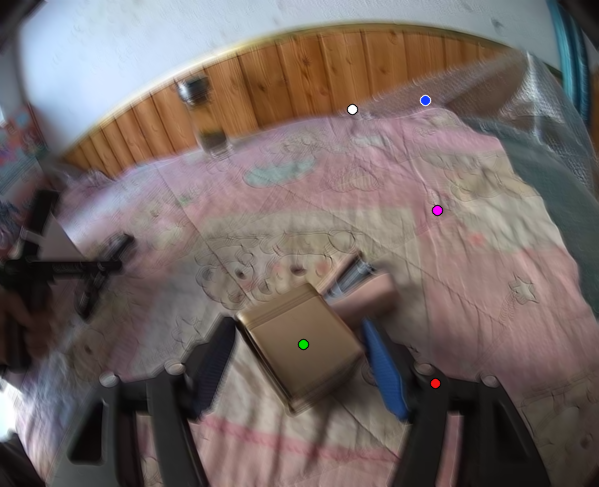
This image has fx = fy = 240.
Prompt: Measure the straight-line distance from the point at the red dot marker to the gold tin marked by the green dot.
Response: Close to 2.3 in.

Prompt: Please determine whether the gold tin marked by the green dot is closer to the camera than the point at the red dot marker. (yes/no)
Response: no

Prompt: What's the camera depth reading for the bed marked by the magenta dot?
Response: Estimated at 8.6 in.

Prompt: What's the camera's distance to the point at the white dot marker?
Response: Its depth is about 18.9 in.

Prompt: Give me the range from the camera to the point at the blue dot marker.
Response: 16.4 in.

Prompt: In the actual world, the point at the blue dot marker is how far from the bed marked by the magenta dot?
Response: 14.9 in

